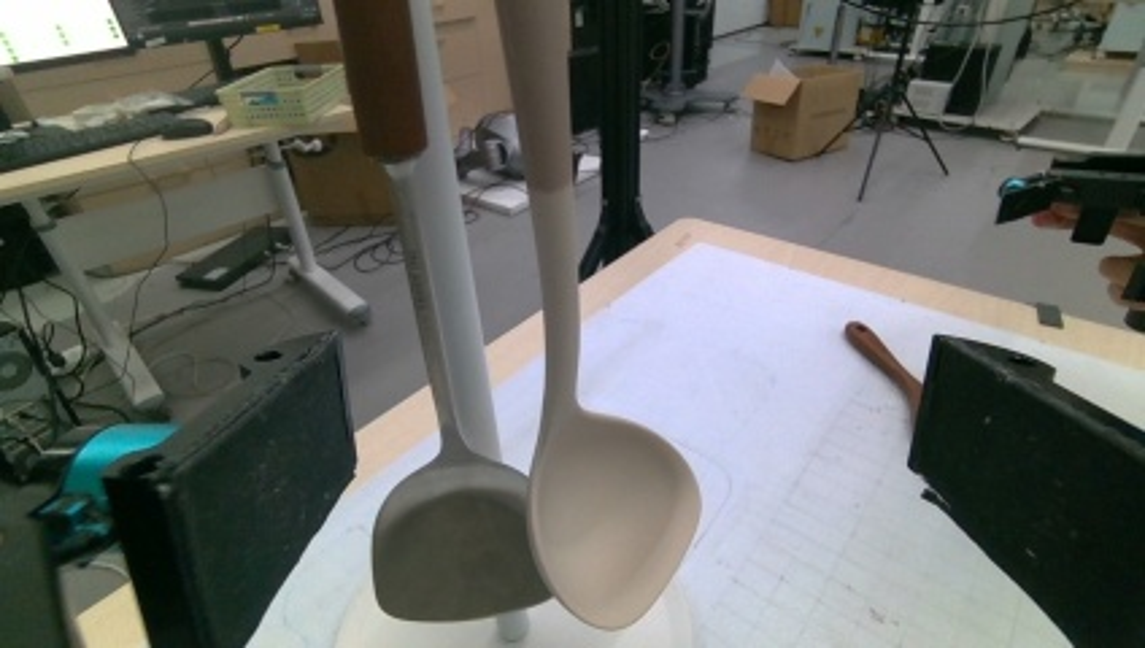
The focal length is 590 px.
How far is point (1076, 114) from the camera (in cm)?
320.3
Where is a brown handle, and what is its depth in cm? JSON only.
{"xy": [379, 71], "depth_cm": 13.8}
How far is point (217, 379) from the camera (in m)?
1.596
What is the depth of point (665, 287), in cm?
68.0
